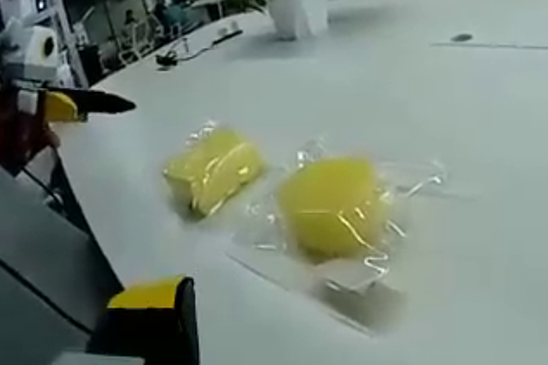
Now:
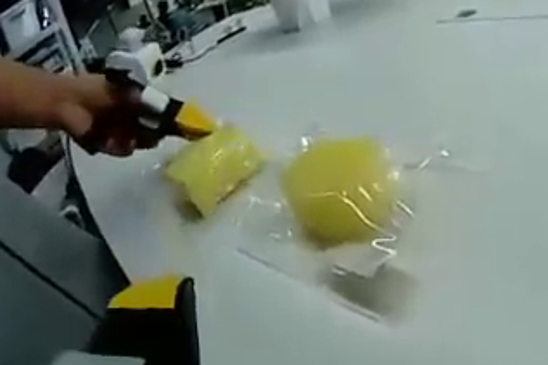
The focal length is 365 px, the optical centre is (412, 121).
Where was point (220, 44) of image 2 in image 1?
[215, 45]
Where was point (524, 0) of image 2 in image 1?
[520, 28]
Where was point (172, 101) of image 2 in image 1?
moved
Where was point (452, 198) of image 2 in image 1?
[442, 221]
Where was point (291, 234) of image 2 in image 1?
[285, 247]
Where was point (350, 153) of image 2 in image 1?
[347, 172]
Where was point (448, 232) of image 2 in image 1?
[438, 254]
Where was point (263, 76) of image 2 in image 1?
[258, 84]
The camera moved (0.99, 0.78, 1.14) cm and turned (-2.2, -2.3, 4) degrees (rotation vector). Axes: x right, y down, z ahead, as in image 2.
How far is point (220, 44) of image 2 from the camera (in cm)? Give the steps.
Same point in image 1: (215, 45)
Lens distortion: too large to triangulate
Depth ≈ 107.8 cm
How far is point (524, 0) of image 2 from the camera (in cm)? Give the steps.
Same point in image 1: (520, 28)
Lens distortion: too large to triangulate
Depth ≈ 60.1 cm
